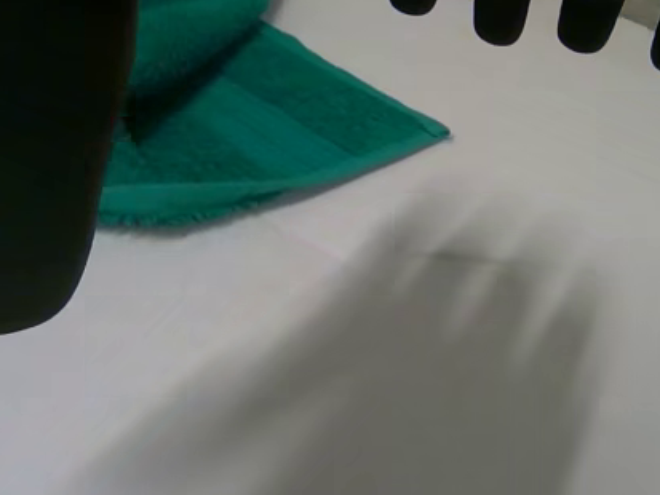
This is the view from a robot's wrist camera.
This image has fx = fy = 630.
(1) Less than 20cm from the camera: is that where the towel at (248,126) is?
Solution: No.
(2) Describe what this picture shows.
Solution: A teal-green towel lies partly folded on a white surface, with the shadow of the gripper falling across it and dark gripper parts at the edges of the view.
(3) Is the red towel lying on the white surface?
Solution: The towel on the white surface is green, not red.
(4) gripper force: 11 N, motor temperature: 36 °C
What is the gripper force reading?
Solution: 11 N
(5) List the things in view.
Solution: green towel, white surface, shadow, black gripper parts
